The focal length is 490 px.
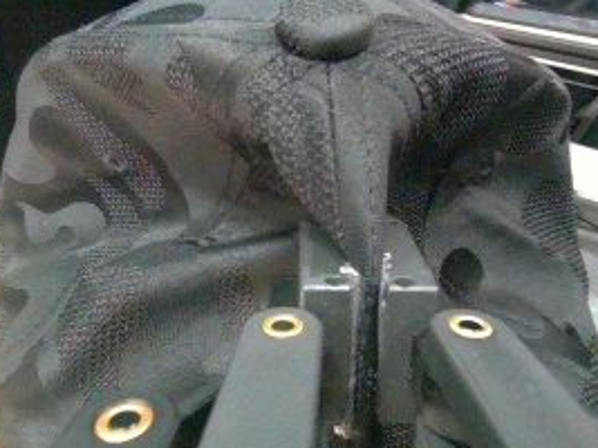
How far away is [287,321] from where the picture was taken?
0.076 meters

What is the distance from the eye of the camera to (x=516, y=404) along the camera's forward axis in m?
0.057

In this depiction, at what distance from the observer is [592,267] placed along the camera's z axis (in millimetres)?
1628

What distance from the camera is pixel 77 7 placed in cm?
149.8

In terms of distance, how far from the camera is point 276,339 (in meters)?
0.071

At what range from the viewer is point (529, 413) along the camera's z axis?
0.183 ft

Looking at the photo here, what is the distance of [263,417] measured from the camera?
5.6 cm

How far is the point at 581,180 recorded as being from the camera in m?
1.563

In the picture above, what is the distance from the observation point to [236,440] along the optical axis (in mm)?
53
